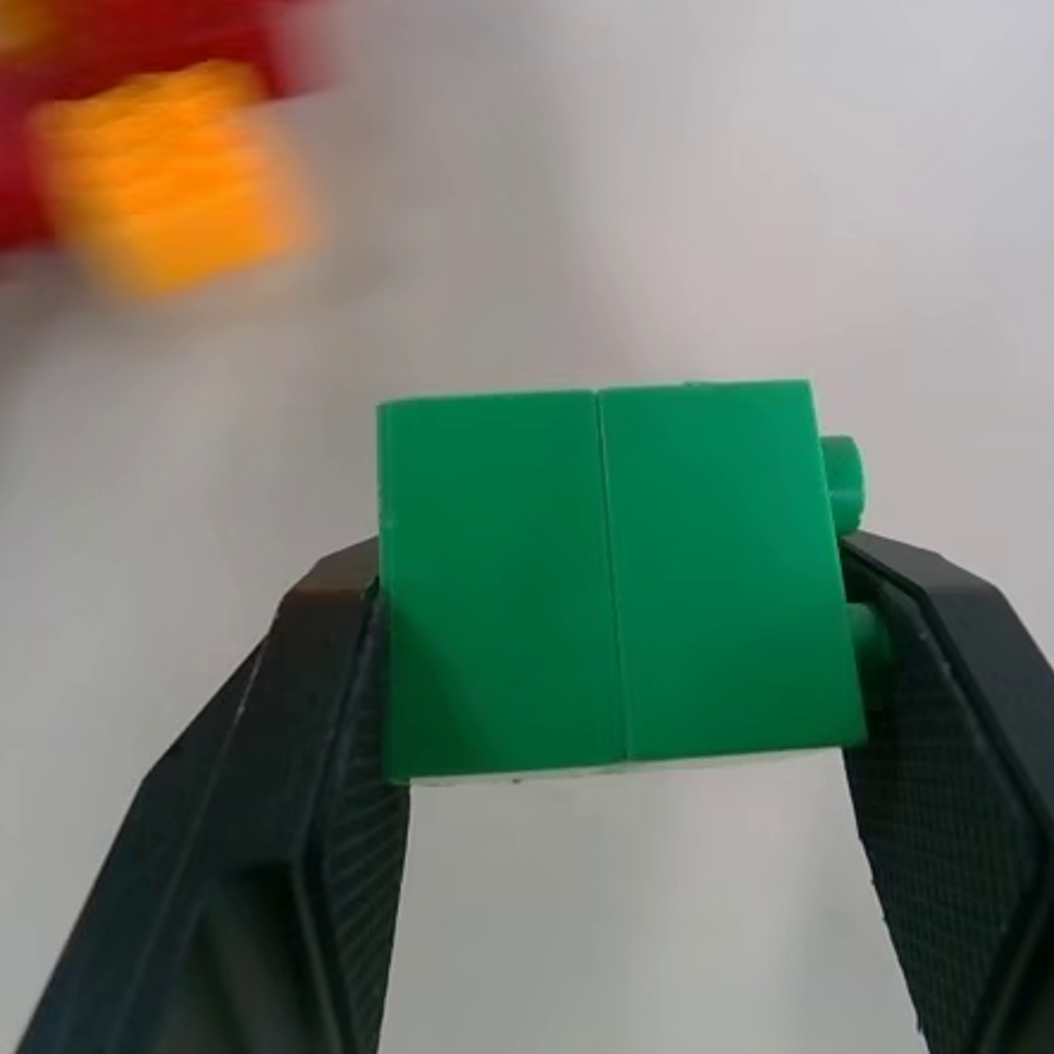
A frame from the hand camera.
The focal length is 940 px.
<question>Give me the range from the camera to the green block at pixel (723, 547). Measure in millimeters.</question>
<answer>81 millimeters</answer>
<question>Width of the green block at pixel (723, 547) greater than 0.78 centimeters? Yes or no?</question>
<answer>yes</answer>
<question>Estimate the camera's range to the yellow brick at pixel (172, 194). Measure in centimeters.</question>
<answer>14.9 centimeters</answer>
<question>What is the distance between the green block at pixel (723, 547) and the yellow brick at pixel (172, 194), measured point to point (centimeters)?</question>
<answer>11.4 centimeters</answer>
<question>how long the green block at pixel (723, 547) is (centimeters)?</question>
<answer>3.2 centimeters</answer>
